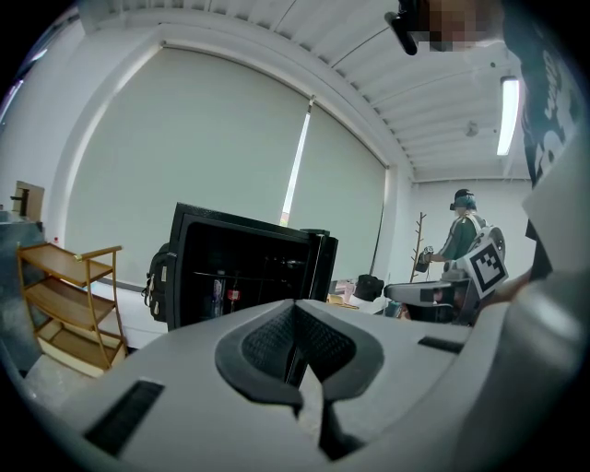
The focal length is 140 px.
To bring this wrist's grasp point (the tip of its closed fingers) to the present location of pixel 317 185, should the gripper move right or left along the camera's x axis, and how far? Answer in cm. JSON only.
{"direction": "right", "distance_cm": 22.5}

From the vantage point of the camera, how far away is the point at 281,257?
1.438 feet

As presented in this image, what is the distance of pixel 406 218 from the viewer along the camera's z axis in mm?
2269

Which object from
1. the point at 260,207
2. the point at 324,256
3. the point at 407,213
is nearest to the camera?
the point at 324,256

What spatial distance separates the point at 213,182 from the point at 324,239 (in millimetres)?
879

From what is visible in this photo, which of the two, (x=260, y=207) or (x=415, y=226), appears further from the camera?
(x=415, y=226)

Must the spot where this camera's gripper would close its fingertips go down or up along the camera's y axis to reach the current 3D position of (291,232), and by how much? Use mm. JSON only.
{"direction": "up", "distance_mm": 56}

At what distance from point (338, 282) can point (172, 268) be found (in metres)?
1.706

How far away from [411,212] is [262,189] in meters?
3.106

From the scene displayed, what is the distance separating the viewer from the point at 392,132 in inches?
67.37

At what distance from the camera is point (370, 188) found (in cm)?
187.9

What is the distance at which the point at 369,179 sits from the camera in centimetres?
185.8

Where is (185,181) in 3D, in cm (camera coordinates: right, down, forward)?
(-71.8, -34.9, 75.1)

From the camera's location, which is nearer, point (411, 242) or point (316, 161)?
point (316, 161)

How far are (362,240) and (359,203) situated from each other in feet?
1.717

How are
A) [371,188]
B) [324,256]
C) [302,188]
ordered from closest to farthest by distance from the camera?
1. [324,256]
2. [302,188]
3. [371,188]

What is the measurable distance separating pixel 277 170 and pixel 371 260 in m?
1.964

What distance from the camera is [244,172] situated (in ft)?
3.148

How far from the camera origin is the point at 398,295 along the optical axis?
7.07 inches

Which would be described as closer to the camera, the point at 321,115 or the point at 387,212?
the point at 321,115

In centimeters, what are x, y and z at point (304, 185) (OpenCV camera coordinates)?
(9.7, -44.8, 125.1)

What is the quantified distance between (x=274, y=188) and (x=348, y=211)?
3.180ft

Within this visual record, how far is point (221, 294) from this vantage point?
20.34 inches

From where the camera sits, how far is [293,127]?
1.135m

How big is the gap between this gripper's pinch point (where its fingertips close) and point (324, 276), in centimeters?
27.7

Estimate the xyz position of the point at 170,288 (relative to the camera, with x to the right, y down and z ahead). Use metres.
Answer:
(-0.273, 0.120, 0.233)

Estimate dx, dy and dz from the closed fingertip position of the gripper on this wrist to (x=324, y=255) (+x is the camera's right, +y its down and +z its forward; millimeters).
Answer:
(73, 7, 261)
